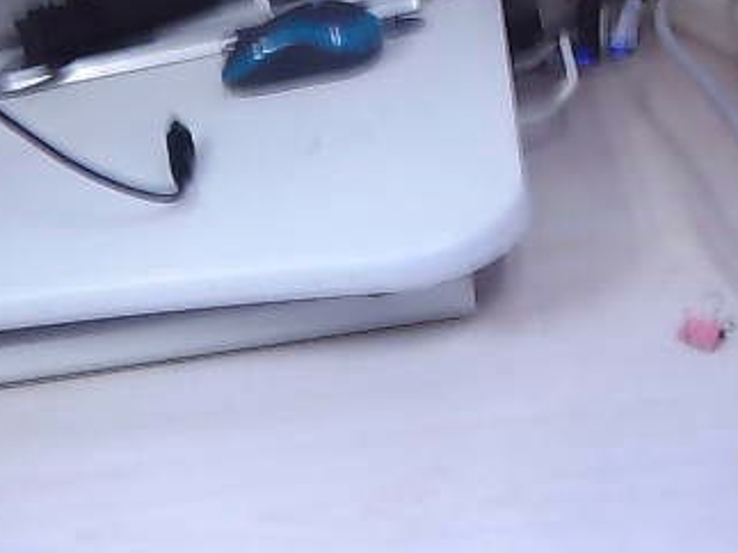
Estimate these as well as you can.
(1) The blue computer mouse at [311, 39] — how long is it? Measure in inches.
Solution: 3.5
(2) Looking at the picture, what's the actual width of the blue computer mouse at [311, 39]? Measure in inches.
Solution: 1.6
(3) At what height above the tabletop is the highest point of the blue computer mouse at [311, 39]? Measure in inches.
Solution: 3.5
